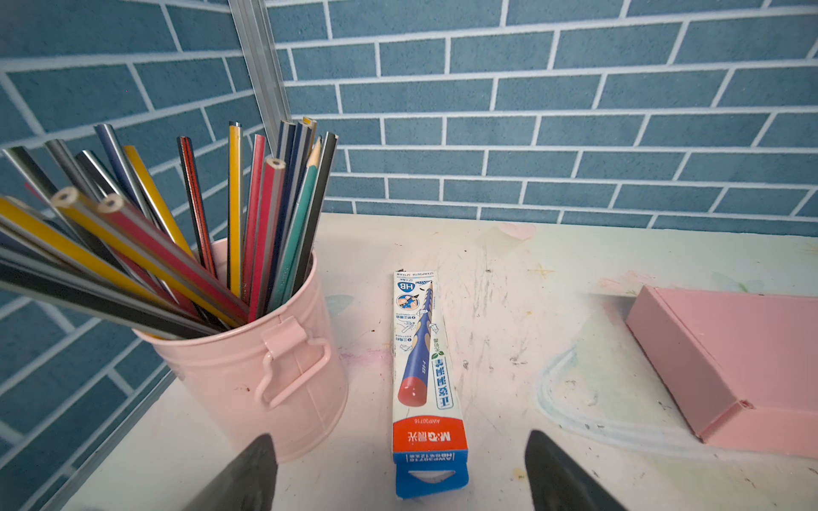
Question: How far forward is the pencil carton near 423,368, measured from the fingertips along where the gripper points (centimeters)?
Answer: Looks like 11.2 cm.

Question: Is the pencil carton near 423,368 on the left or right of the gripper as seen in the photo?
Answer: Going by the photo, right.

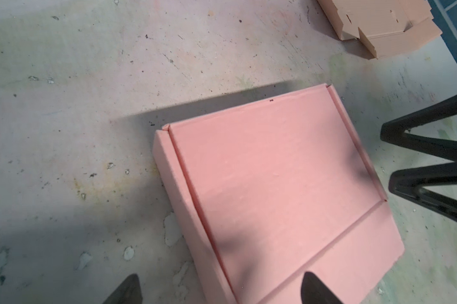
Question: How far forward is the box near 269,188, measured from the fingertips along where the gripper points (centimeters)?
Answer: Looks like 5.0 cm.

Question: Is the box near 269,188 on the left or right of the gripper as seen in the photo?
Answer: Going by the photo, right.

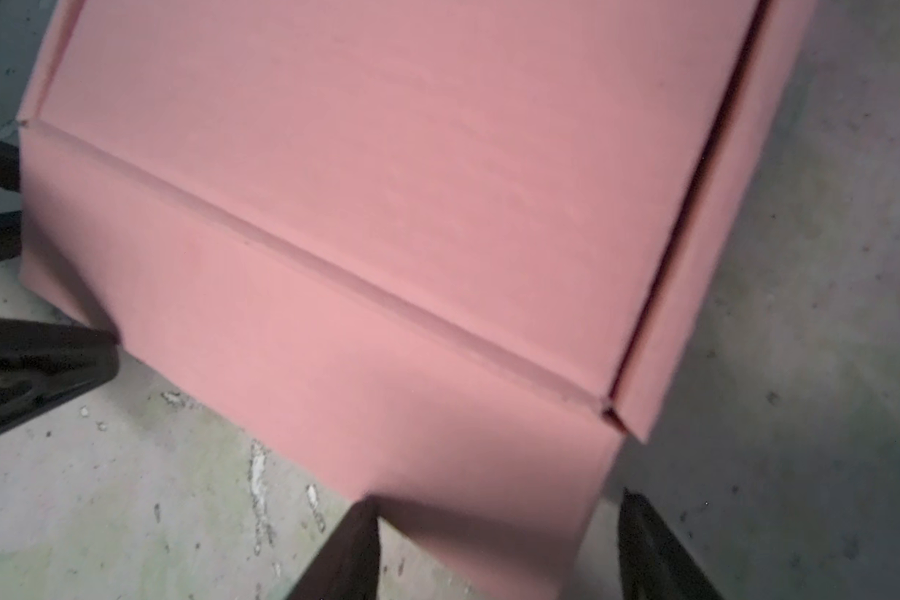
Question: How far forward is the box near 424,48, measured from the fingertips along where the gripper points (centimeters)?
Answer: Looks like 3.4 cm.

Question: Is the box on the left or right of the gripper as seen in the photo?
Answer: Going by the photo, left.

